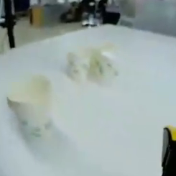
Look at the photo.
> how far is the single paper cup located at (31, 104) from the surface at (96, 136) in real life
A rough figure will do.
13 centimetres.
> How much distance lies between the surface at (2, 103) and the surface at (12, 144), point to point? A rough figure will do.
13 centimetres.
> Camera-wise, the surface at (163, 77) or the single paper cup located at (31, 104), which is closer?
The single paper cup located at (31, 104).
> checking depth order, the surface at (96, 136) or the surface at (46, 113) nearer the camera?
The surface at (46, 113).
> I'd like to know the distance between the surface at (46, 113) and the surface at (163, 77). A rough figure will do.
38 centimetres.
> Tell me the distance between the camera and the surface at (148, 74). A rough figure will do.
46 centimetres.
